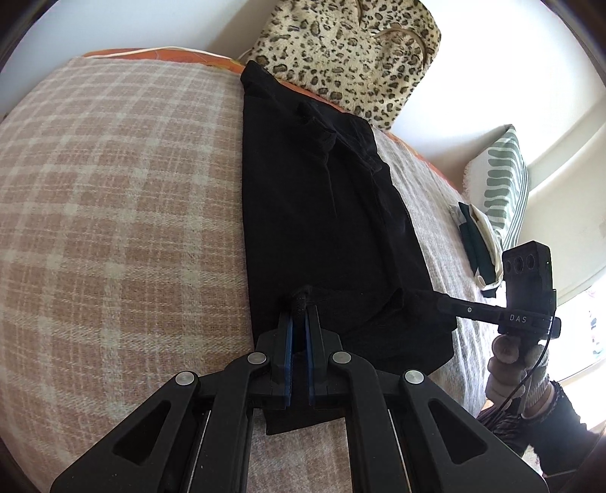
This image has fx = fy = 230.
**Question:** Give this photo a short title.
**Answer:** Gripper over black garment

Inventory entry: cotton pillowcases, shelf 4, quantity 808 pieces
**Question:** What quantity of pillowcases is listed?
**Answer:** The entry lists 808 pieces.

**Question:** By what amount is the surface at (311, 146) deeper than the surface at (195, 328)? [centimetres]
**Answer:** 11.5

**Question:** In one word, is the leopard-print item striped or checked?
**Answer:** Neither

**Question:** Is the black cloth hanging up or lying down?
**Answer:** Lying down, partly folded

**Question:** which one closer to camera, the surface at (442, 159) or the surface at (372, 309)?
**Answer:** surface at (372, 309)

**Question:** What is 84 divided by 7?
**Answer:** 84 divided by 7 is 12.

**Question:** What's the depth of the plaid bed at (114, 212) in this frame? [centimetres]
**Answer:** 11.5

**Question:** The surface at (258, 75) — depth? [centimetres]
**Answer:** 25.4

